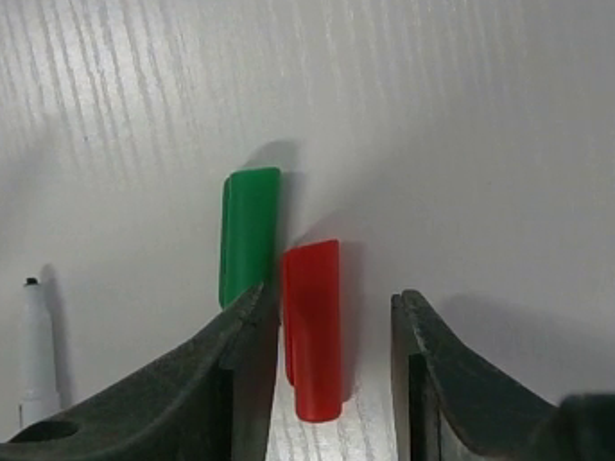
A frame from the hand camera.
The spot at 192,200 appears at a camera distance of 17 centimetres.
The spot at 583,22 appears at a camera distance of 14 centimetres.
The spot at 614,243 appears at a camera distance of 14 centimetres.
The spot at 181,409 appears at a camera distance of 8 centimetres.
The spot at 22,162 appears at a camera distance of 19 centimetres.
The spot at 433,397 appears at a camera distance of 9 centimetres.
